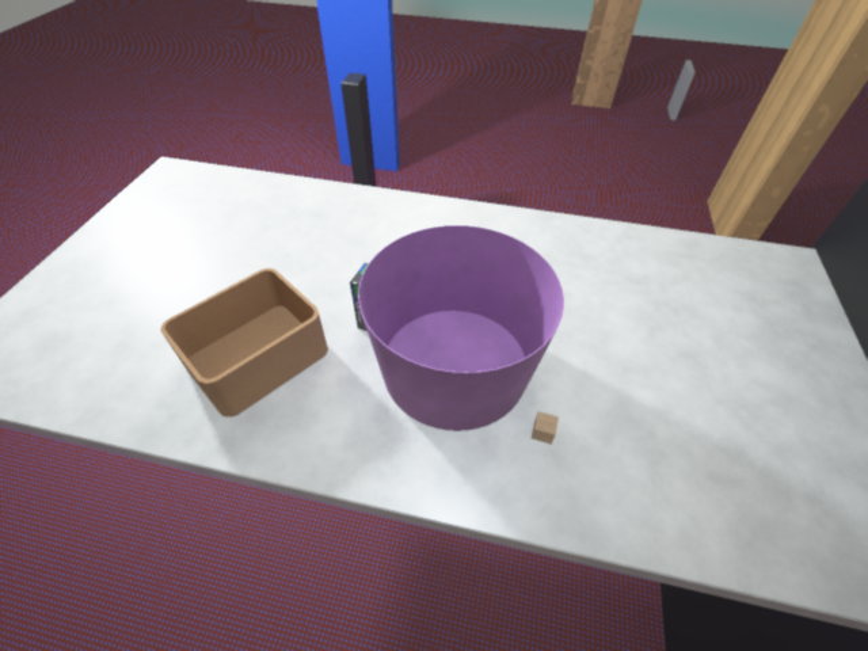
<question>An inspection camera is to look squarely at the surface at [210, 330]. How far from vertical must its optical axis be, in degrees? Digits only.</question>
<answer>90</answer>
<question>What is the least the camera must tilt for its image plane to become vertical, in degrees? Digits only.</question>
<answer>50</answer>
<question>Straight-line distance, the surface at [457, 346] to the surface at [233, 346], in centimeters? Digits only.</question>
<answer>34.8</answer>
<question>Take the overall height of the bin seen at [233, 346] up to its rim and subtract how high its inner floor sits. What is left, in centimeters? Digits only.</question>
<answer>8.1</answer>
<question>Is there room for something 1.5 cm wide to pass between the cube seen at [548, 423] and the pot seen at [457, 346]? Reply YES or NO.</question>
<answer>YES.</answer>
